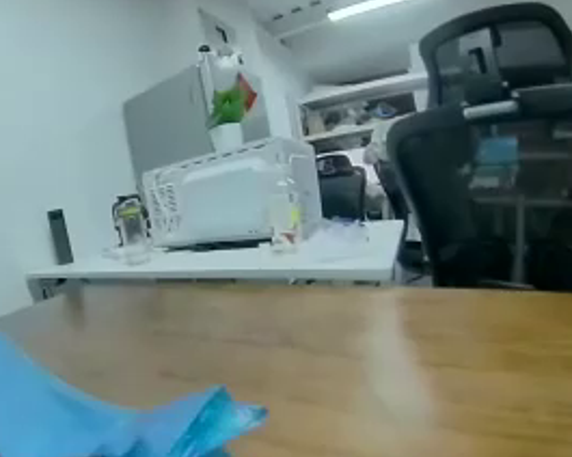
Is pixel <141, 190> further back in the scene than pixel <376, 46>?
Nope
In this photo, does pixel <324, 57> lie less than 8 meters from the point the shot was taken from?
Yep
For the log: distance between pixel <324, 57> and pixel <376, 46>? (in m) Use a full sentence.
The straight-line distance between pixel <324, 57> and pixel <376, 46> is 0.64 meters.
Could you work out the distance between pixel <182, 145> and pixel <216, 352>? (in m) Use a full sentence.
The 3D distance between pixel <182, 145> and pixel <216, 352> comes to 1.24 meters.
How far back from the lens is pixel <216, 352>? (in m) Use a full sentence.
Pixel <216, 352> sits 0.33 meters from the camera.
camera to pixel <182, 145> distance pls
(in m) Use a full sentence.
Pixel <182, 145> sits 1.39 meters from the camera.
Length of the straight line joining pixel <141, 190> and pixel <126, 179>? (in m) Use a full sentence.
Pixel <126, 179> lies at a distance from pixel <141, 190> of about 0.10 meters.
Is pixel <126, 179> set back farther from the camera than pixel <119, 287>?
Yep
